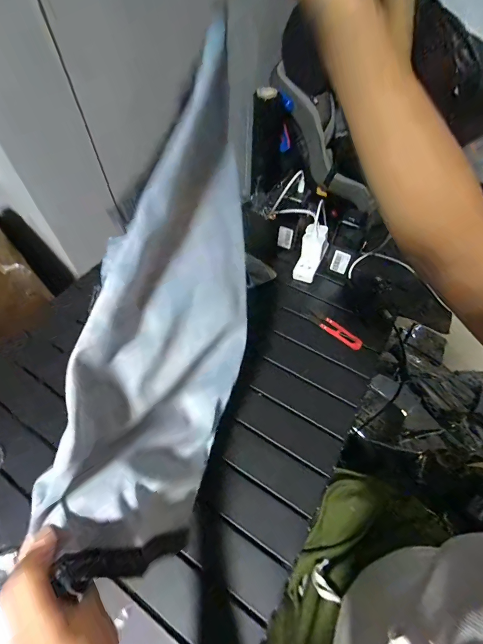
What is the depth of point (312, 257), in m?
0.613
